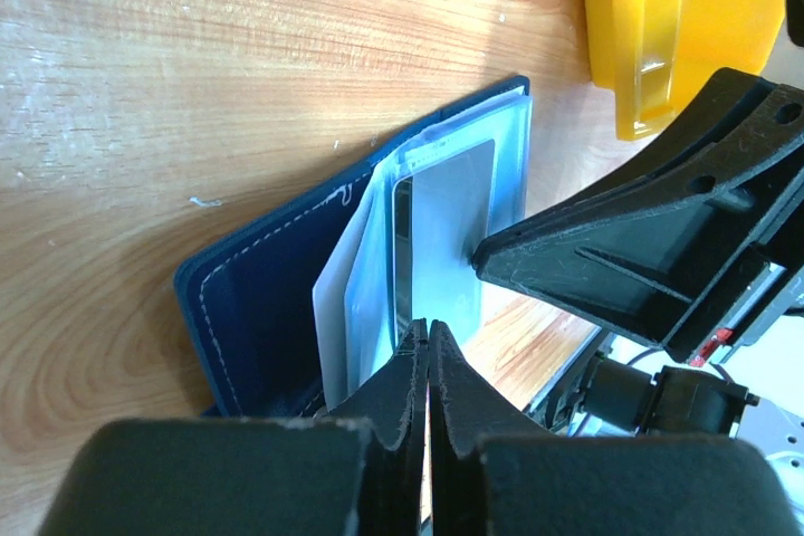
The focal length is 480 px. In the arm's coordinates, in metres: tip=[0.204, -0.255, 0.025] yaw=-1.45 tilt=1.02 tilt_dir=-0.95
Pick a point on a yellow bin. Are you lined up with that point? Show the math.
Yellow bin: at (661, 41)
Where the gripper would land if lowered vertically: (388, 313)
Error right in the image ≈ 0.142 m
Error up in the image ≈ 0.081 m
Image right, in the arm's axes = (cos(yaw), sin(yaw)) = (cos(-1.45), sin(-1.45)) = (0.121, -0.993)
Image up, in the arm's axes = (-sin(yaw), cos(yaw)) = (0.993, 0.121)
Move = error right · image right + error up · image up = 0.142 · (0.121, -0.993) + 0.081 · (0.993, 0.121) = (0.098, -0.131) m
New position = tip + move = (0.204, -0.255) + (0.098, -0.131) = (0.302, -0.386) m
Distance to move = √(0.098² + (-0.131)²) = 0.164 m
Lined up (within 0.02 m)? 0.164 ≥ 0.02, so no
